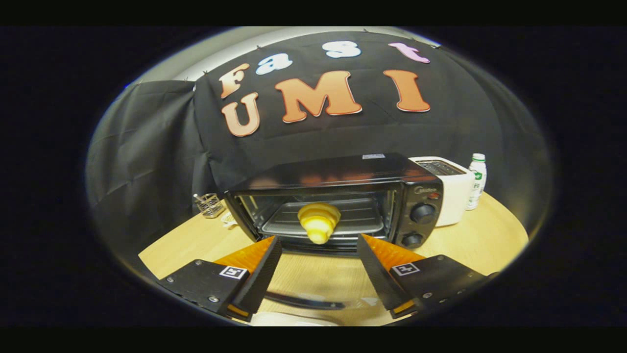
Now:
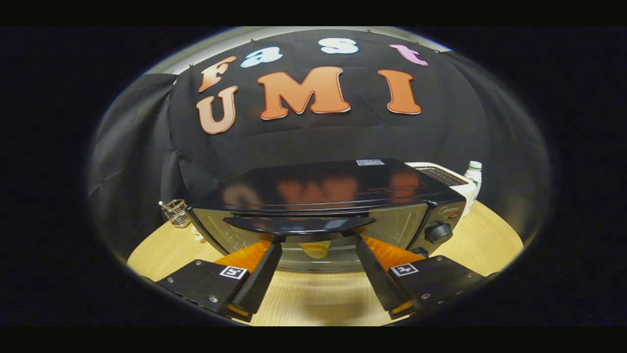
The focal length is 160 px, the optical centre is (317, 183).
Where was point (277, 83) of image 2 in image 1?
[293, 88]
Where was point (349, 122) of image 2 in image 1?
[362, 122]
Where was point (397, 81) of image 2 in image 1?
[402, 80]
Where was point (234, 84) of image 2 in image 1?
[254, 90]
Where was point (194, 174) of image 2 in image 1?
[223, 173]
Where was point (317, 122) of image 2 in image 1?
[333, 123]
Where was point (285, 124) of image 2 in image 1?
[305, 126]
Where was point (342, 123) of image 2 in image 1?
[356, 123]
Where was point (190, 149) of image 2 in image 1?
[220, 151]
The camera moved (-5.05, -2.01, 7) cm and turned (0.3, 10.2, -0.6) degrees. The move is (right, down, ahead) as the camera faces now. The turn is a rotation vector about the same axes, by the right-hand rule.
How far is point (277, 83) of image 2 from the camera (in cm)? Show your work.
Match in image 1: (293, 88)
Lens distortion: too large to triangulate
Estimated depth ≈ 62.8 cm
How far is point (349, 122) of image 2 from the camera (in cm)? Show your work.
Match in image 1: (362, 122)
Lens distortion: too large to triangulate
Estimated depth ≈ 69.8 cm
